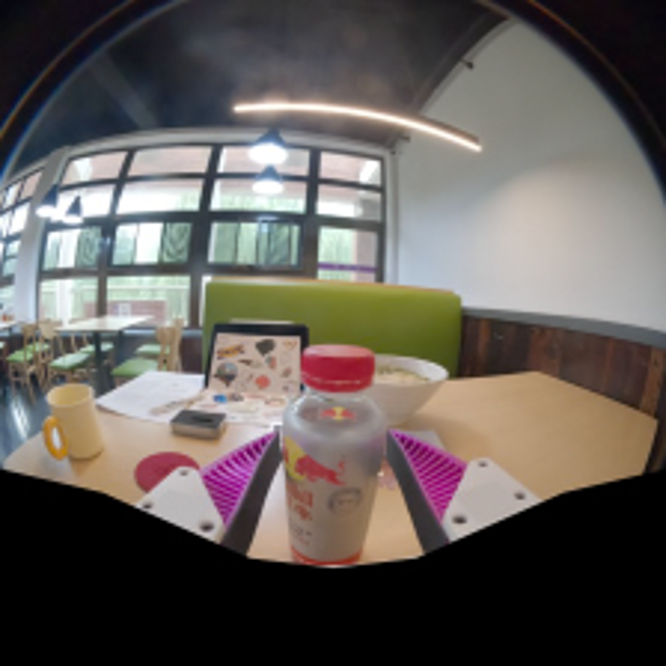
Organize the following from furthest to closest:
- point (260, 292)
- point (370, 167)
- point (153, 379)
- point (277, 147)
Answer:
point (370, 167) → point (277, 147) → point (260, 292) → point (153, 379)

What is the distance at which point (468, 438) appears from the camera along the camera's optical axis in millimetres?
349

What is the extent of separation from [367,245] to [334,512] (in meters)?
3.08

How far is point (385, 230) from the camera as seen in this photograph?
113.65 inches

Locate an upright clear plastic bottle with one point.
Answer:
(334, 462)

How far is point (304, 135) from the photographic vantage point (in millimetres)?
2415

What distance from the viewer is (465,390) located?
0.59 meters

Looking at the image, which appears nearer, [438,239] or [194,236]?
[438,239]

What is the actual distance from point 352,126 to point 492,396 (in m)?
3.23

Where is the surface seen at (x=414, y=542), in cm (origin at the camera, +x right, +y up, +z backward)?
(7.0, -18.3, -15.9)

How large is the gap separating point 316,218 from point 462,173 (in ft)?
5.72

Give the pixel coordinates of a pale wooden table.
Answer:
[551, 423]

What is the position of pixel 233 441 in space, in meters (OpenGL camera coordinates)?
(-0.143, -0.155, -0.324)

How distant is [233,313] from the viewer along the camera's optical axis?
1094mm

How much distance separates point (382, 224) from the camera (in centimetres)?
290.1

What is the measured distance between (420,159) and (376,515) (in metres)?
2.74

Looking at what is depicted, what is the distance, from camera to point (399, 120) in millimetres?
790

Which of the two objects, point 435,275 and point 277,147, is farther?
point 435,275

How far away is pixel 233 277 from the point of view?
1117 millimetres
